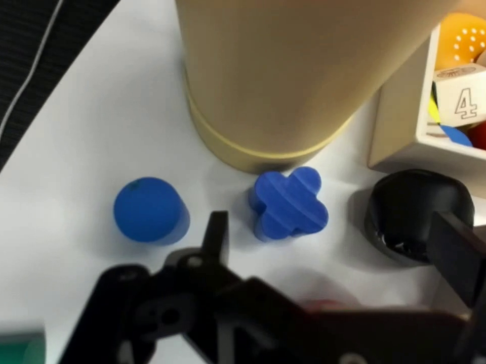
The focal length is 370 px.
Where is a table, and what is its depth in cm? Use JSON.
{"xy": [93, 142], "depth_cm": 23.0}
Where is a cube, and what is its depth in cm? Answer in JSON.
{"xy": [463, 96], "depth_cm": 22.0}
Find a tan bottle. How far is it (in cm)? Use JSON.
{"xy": [280, 76], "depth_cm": 11.2}
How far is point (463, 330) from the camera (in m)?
0.078
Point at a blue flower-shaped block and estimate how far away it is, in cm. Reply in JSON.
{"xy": [291, 203], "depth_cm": 19.5}
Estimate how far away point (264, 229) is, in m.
0.194
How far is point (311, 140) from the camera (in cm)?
17.4
